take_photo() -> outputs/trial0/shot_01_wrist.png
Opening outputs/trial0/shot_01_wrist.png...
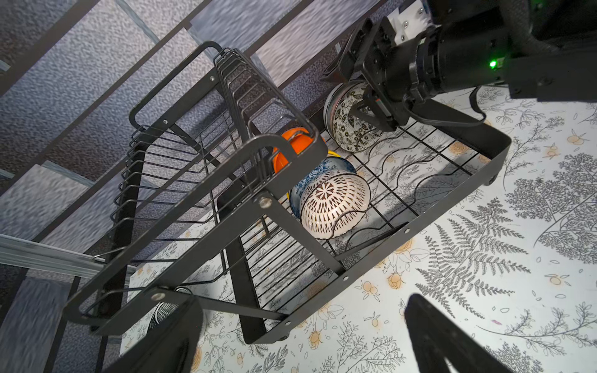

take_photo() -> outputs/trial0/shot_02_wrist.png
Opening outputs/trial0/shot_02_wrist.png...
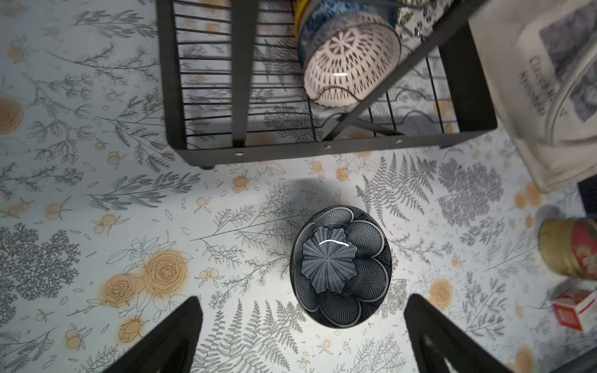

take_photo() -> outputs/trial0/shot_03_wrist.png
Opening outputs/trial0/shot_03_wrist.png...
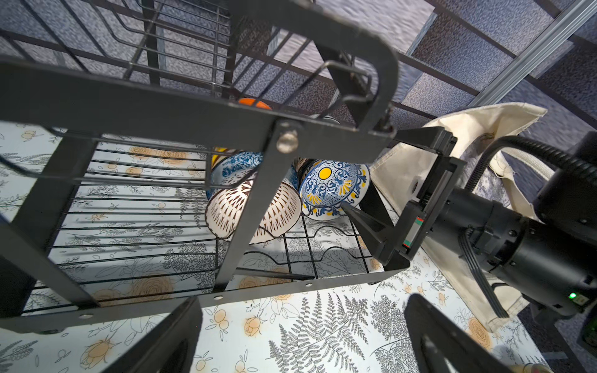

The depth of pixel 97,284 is twenty-one centimetres.
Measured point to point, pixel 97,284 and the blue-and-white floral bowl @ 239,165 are eighteen centimetres apart.
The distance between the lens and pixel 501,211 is eighteen centimetres.
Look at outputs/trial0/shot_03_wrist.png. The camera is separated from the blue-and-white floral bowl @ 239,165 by twenty-three centimetres.
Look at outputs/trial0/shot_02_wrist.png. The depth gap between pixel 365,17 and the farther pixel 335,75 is nine centimetres.
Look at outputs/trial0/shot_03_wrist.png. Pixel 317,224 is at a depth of thirty-six centimetres.
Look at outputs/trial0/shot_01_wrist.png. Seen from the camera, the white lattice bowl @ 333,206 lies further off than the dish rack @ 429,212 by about six centimetres.
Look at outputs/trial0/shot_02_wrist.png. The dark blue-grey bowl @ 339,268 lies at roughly twenty-six centimetres from the camera.
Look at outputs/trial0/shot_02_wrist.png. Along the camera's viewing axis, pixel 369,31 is twenty-four centimetres out.
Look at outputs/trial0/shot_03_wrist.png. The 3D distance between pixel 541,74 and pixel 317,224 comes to sixty-two centimetres.
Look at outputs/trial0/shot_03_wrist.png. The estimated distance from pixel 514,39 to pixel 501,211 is fifty-four centimetres.
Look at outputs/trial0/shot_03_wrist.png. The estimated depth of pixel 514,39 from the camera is forty-seven centimetres.
